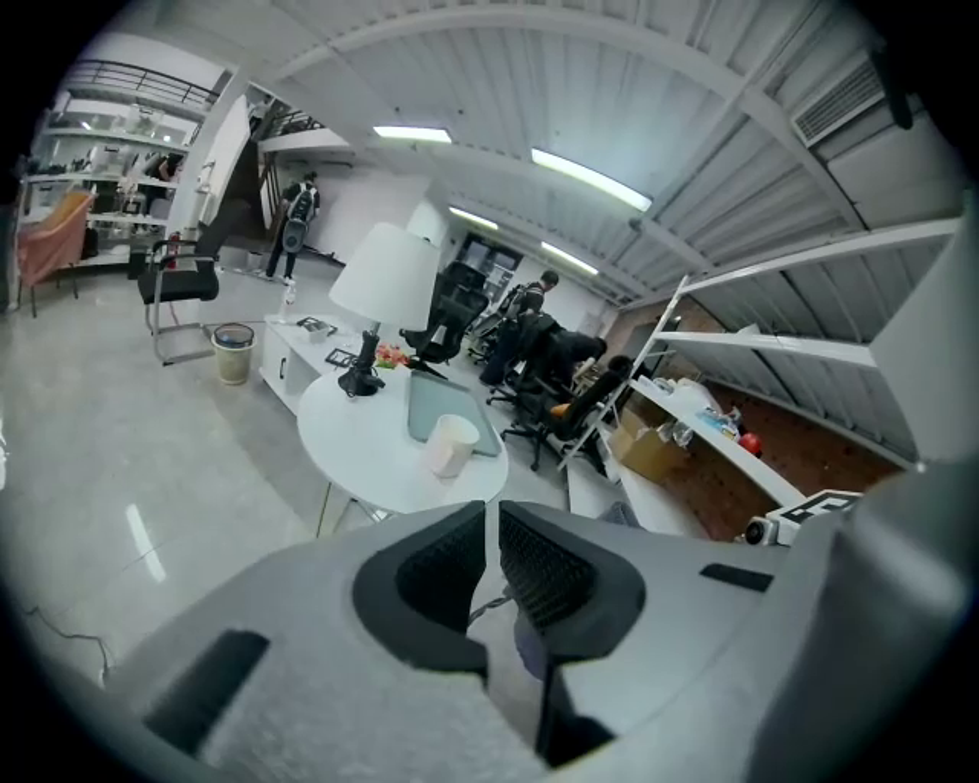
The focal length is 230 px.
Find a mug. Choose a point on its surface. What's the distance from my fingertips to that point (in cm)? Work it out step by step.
Where the fingertips would meet: pixel (504, 495), depth ≈ 11.0 cm
Mug: pixel (452, 445), depth ≈ 37.6 cm
Forward = object depth − fingertip depth = 37.6 − 11.0 = 26.6 cm
Right of the fingertips ≈ -6.8 cm
Down from the fingertips ≈ 4.1 cm
Distance = √(forward² + right² + down²) = √(26.6² + (-6.8)² + 4.1²) = 27.8 cm
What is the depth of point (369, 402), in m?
0.491
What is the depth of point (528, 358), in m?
2.263
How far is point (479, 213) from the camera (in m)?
4.240
